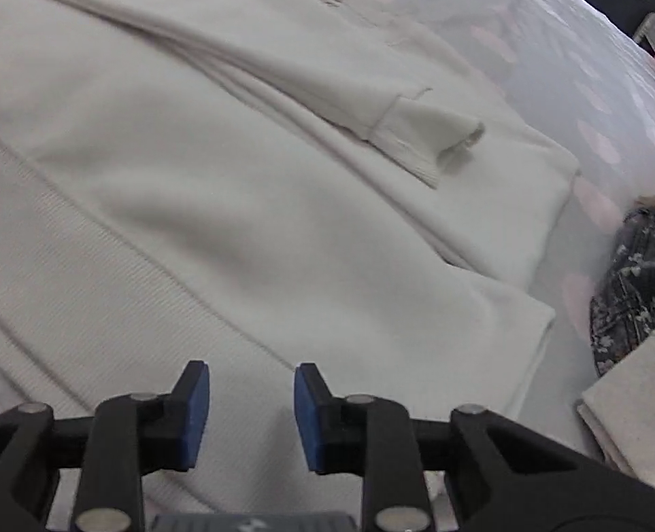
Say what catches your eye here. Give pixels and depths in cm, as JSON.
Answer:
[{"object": "sleeve cuff", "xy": [427, 130], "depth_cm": 33.4}]

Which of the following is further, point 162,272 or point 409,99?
point 409,99

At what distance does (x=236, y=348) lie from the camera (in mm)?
203

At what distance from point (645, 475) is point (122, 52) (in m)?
0.397

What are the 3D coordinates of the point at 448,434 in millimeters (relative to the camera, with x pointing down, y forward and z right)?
(32, 92, 24)

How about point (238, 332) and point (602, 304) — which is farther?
point (602, 304)

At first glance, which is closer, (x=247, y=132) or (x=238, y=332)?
(x=238, y=332)

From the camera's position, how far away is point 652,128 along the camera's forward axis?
2.356 feet

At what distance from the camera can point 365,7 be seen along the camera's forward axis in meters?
0.478

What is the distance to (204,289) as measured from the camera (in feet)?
0.707

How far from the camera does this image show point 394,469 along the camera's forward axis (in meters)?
0.072

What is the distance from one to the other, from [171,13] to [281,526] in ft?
1.132

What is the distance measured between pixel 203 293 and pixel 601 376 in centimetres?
26.4

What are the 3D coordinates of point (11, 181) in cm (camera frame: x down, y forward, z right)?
(-4.0, 20.5, -14.9)

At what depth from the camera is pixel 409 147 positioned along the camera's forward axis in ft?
1.095

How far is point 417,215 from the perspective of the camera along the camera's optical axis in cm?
30.0

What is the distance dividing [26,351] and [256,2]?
1.098 feet

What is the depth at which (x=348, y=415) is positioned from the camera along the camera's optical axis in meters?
0.098
